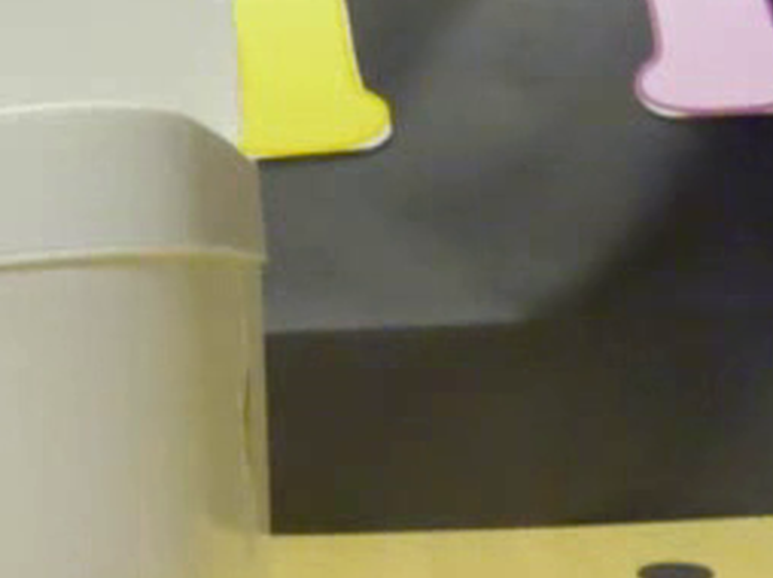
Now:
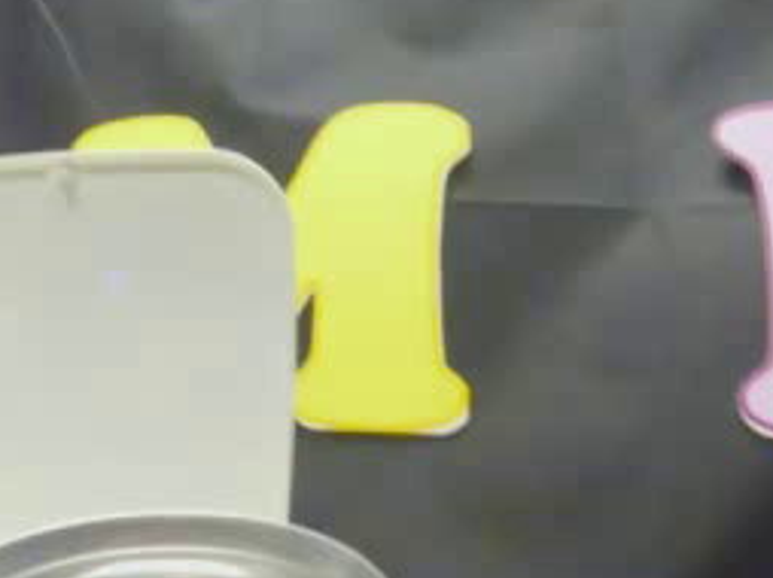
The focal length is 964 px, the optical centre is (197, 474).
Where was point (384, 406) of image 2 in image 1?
[313, 130]
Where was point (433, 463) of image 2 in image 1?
[365, 174]
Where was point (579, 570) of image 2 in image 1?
[518, 259]
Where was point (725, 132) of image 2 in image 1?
out of view
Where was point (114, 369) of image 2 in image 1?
[79, 12]
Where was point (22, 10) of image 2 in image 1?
out of view
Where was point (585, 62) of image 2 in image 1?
out of view
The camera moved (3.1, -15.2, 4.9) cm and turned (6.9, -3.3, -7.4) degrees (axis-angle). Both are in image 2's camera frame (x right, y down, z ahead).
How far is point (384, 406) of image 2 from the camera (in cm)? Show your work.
In image 1: (313, 130)
Lens distortion: too large to triangulate
Estimated depth ≈ 73.5 cm
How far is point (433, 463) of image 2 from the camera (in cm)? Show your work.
In image 1: (365, 174)
Lens distortion: too large to triangulate
Estimated depth ≈ 71.9 cm
